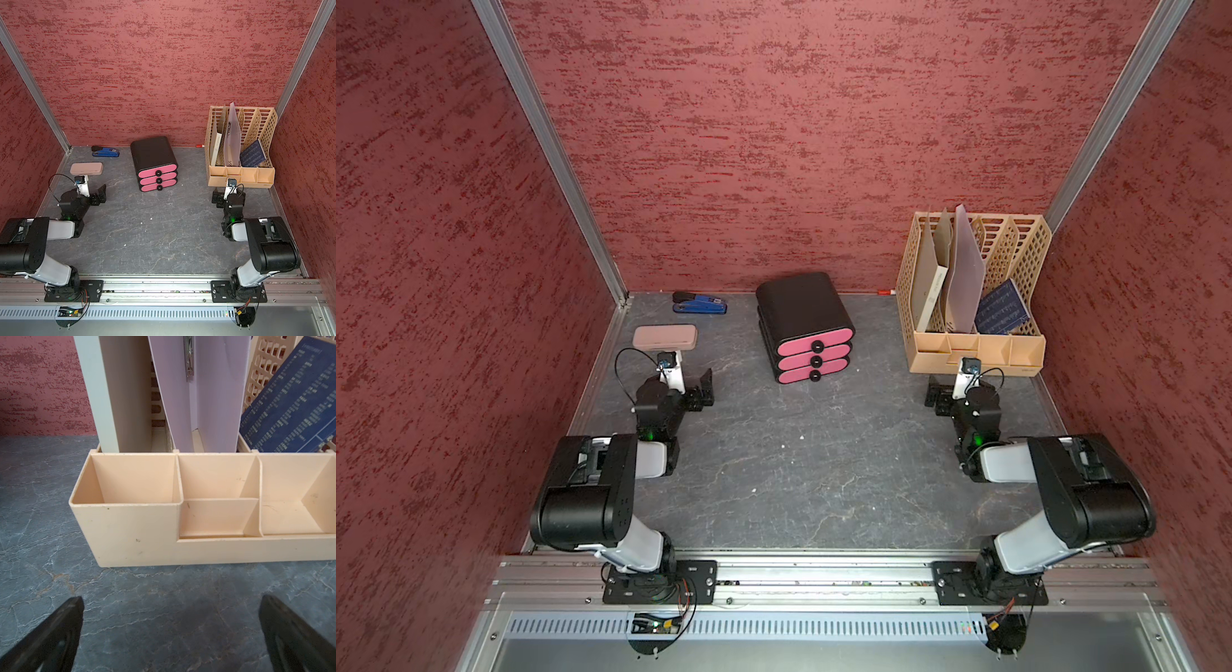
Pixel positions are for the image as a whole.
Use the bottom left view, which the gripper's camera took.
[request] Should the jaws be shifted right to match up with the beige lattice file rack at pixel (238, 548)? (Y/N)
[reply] Y
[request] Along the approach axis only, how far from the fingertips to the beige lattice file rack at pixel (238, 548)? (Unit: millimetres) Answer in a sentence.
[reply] To be level with the beige lattice file rack at pixel (238, 548), the gripper must still advance 84 millimetres.
